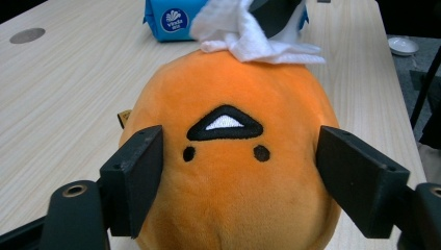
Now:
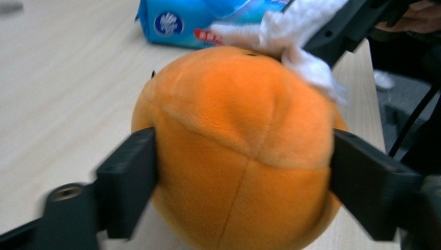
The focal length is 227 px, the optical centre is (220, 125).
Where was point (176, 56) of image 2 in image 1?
[185, 50]
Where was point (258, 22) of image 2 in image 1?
hidden
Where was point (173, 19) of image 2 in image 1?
[177, 15]
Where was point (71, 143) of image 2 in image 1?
[105, 138]
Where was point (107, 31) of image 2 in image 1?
[120, 38]
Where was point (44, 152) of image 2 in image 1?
[85, 148]
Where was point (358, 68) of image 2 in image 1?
[366, 32]
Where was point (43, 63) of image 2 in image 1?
[70, 75]
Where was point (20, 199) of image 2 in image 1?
hidden
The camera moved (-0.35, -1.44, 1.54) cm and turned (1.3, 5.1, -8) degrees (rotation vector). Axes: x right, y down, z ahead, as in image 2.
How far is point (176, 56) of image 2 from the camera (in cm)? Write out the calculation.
Match in image 1: (185, 50)
Lens distortion: small
Without the rotation = (185, 50) rotated by (-1.3, -5.1, 8) degrees = (175, 49)
Disparity in y = 49 - 56 = -7 px, too small to triangulate
Estimated depth ≈ 28.6 cm
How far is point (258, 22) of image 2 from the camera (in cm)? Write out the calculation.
Match in image 1: hidden, so can't triangulate
Estimated depth ≈ 26.6 cm
